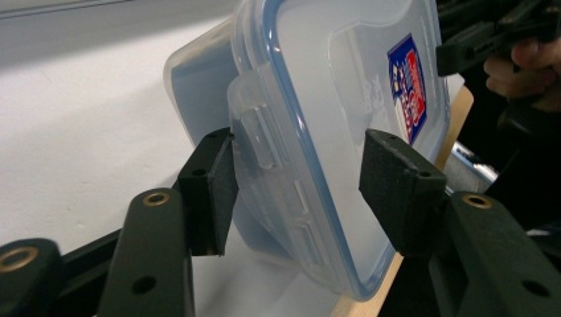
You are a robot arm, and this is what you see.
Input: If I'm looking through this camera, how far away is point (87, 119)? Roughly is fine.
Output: 17 centimetres
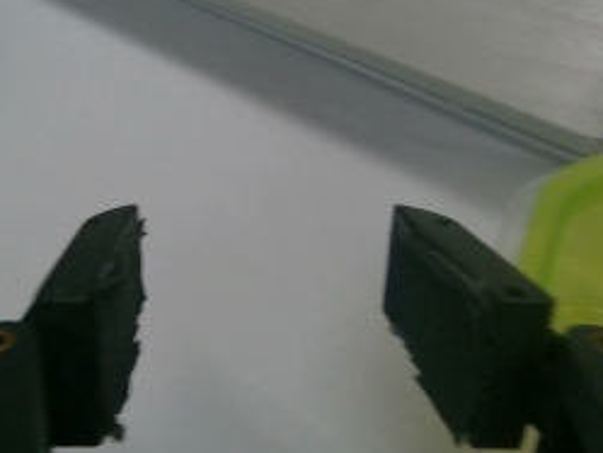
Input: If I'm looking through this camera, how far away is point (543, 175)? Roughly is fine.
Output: 23 centimetres
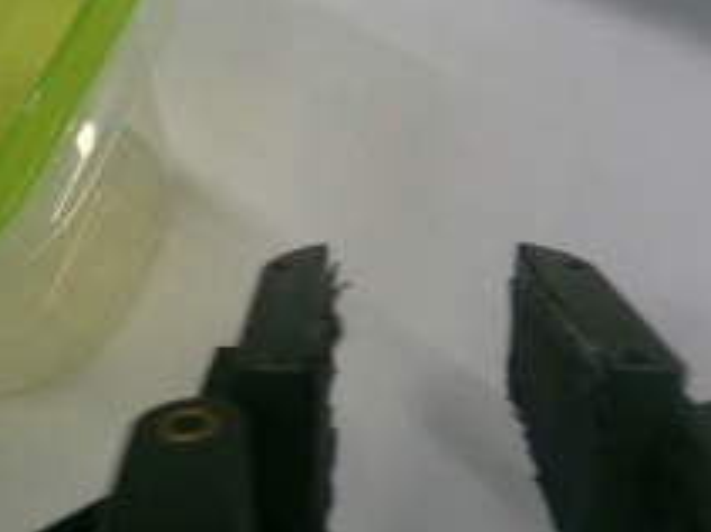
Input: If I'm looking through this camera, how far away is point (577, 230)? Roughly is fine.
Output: 15 centimetres
